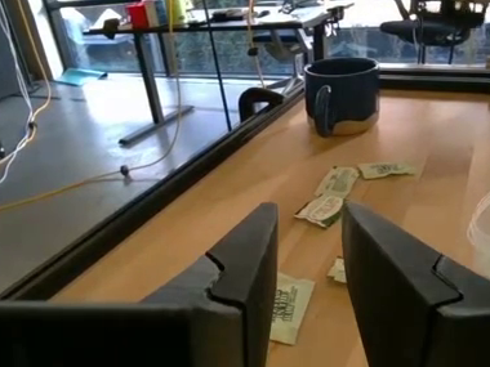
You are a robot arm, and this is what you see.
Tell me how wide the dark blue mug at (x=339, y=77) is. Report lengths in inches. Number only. 4.0
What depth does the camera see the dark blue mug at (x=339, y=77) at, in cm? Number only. 54.5
